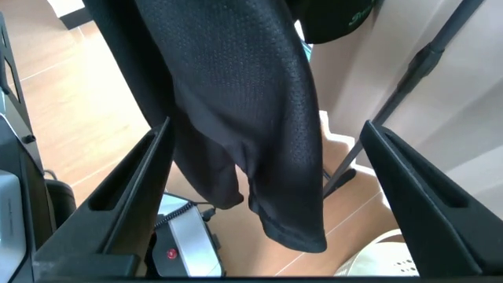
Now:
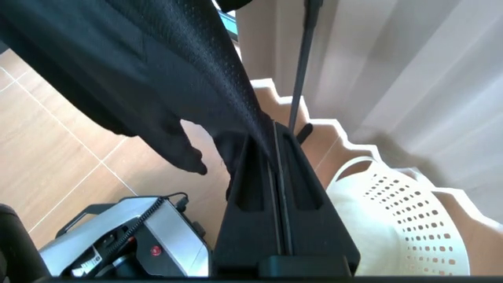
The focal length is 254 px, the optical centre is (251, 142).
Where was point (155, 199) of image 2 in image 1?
[185, 202]
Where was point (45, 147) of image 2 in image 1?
[98, 117]
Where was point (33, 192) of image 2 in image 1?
[75, 155]
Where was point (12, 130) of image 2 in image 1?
[75, 94]
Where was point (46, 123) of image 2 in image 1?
[105, 95]
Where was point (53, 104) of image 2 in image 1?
[115, 79]
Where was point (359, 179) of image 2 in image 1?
[396, 247]
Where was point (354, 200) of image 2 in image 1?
[382, 265]
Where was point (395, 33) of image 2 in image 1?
[486, 112]
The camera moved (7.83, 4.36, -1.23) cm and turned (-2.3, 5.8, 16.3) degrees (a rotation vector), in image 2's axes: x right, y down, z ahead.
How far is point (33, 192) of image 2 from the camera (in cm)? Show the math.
Match in image 1: (75, 155)
Lens distortion: too large to triangulate
Estimated depth ≈ 113.0 cm
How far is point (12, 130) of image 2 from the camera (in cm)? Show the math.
Match in image 1: (75, 94)
Lens distortion: too large to triangulate
Estimated depth ≈ 127.0 cm
